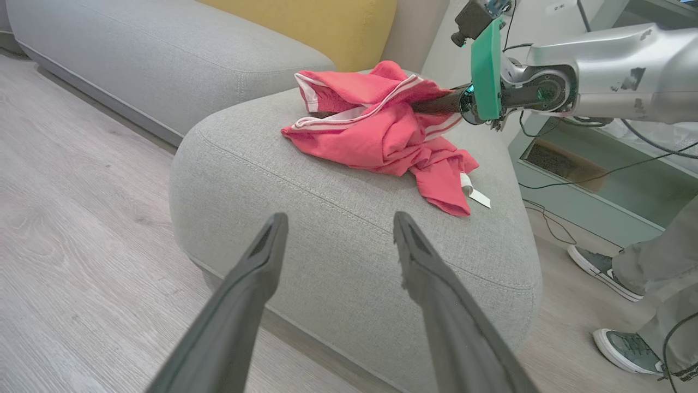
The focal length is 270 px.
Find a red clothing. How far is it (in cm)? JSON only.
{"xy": [376, 131], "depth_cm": 31.9}
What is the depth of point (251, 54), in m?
0.677
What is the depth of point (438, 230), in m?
0.321
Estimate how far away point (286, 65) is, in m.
0.715
